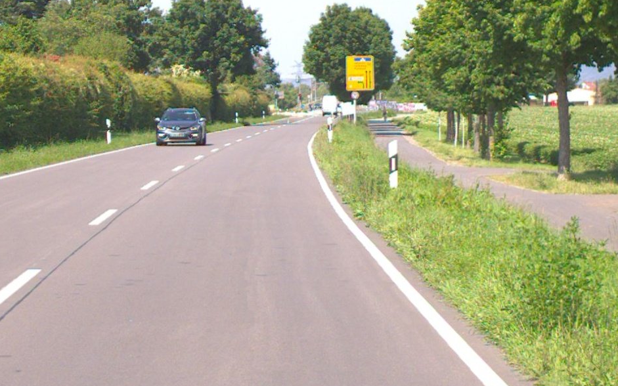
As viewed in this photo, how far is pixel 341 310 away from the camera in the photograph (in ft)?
55.9

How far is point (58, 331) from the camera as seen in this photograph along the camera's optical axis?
15.3 m

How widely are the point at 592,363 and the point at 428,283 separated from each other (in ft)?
23.4

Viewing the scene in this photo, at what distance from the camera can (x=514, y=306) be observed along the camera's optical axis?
1550 centimetres

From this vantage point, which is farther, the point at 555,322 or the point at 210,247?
the point at 210,247

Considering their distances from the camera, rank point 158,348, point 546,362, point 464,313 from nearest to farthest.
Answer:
point 546,362, point 158,348, point 464,313

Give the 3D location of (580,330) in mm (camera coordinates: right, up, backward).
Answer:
(1594, -801, -13266)

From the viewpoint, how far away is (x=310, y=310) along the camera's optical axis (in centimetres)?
1708

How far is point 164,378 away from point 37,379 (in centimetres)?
71

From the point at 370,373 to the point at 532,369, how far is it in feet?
3.07

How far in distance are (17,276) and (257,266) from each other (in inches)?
97.3

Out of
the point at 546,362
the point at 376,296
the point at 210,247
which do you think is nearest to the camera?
the point at 546,362

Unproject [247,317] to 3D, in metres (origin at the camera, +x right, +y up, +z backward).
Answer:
(-0.45, -0.90, -16.39)

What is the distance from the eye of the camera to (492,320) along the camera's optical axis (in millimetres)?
15720

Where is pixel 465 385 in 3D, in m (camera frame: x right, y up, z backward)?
(0.87, -1.06, -12.57)

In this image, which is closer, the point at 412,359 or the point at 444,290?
the point at 412,359

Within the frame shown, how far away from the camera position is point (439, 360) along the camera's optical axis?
1374 centimetres

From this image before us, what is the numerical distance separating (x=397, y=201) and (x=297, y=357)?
16678mm

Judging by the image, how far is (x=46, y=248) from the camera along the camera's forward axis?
23614 millimetres

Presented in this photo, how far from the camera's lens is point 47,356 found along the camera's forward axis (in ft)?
45.3

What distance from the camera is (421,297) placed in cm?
1811

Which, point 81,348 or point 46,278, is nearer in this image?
point 81,348

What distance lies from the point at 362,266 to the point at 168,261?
1.99m
